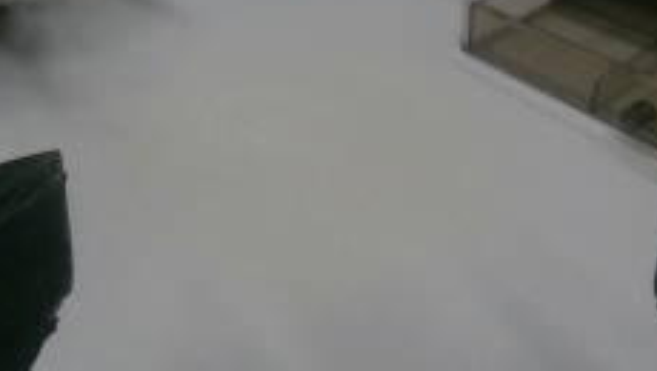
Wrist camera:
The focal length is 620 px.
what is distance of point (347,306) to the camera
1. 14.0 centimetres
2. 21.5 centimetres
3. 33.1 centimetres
2
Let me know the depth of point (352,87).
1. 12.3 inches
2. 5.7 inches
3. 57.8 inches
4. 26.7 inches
1
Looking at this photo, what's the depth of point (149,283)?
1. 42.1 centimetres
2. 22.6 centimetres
2
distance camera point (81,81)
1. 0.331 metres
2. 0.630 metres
1
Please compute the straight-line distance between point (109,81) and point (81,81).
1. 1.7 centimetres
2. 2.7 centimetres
1
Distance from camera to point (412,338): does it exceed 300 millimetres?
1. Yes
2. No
2
